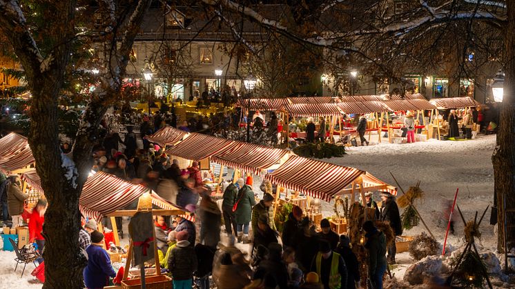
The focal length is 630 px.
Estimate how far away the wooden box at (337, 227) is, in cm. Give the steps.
Edge pixels: (330, 227), (347, 227)
Actual size ≈ 32.1 cm
Size in pixels = 347 − 330 = 17 px
Depth = focal length × actual size / size in pixels = 630 × 32.1 / 17 = 1189.6 cm
